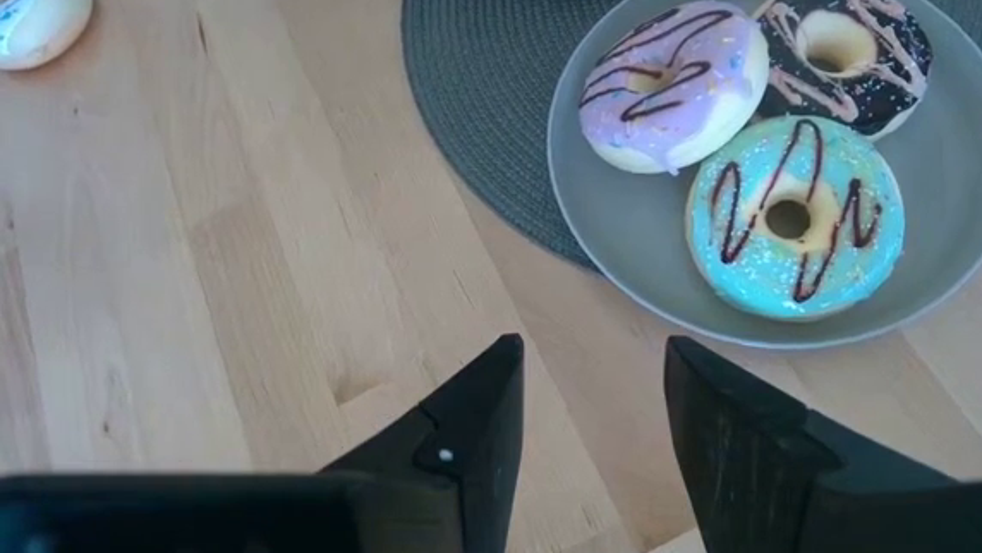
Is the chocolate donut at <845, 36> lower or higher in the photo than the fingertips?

higher

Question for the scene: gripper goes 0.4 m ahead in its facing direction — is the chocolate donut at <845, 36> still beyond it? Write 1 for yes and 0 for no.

0

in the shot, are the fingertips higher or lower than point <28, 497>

higher

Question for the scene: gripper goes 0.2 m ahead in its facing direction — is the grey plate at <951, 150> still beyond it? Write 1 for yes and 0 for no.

0

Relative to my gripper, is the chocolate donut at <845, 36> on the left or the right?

right

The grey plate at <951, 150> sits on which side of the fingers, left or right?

right

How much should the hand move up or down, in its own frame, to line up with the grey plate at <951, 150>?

up 0.022 m

